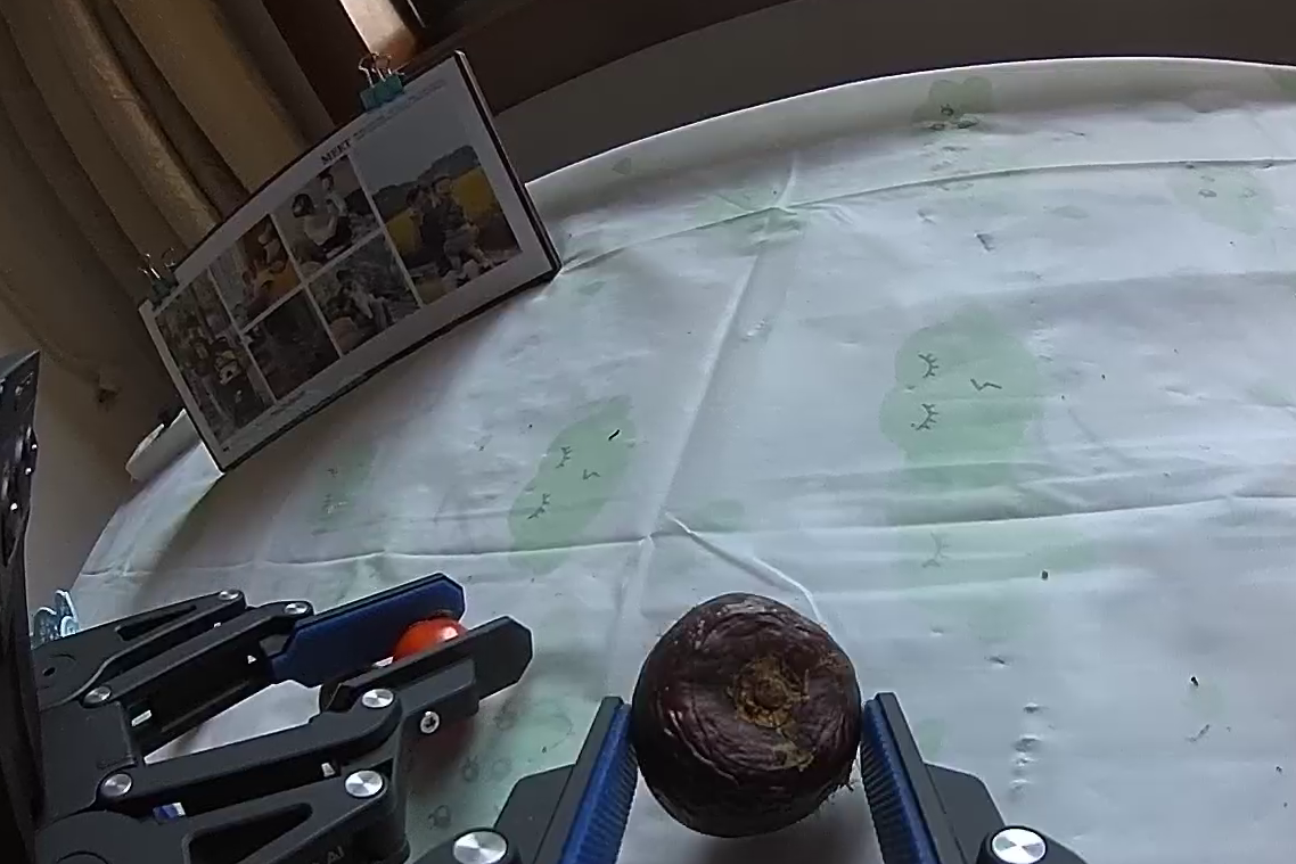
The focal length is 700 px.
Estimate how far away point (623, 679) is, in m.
0.163
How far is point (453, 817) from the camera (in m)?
0.154
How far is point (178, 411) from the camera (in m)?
0.493
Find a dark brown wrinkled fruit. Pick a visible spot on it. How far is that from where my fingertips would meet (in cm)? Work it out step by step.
Where the fingertips would meet: at (755, 726), depth ≈ 12.9 cm
Dark brown wrinkled fruit: at (749, 713), depth ≈ 11.1 cm
Ahead = object depth - fingertip depth = 11.1 - 12.9 = -1.8 cm
Right of the fingertips ≈ -0.1 cm
Down from the fingertips ≈ -0.7 cm
Straight-line distance = sqrt(ahead^2 + right^2 + down^2) = sqrt((-1.8)^2 + (-0.1)^2 + (-0.7)^2) = 1.9 cm
